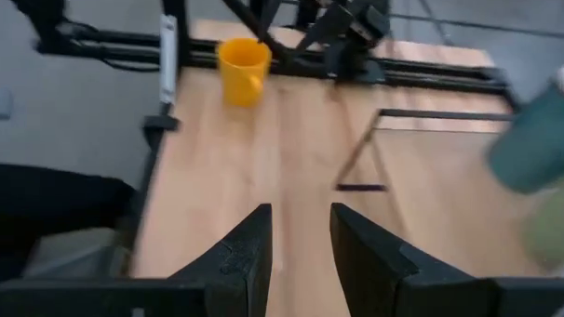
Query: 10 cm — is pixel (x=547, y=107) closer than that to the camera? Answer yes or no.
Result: no
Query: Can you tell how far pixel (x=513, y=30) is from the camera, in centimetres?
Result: 287.9 cm
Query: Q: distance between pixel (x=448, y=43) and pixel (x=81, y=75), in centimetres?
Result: 274.0 cm
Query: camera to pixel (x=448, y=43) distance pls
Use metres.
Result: 2.574 m
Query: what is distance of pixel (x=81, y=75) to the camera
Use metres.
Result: 1.727 m
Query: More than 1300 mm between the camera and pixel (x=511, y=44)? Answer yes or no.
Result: yes
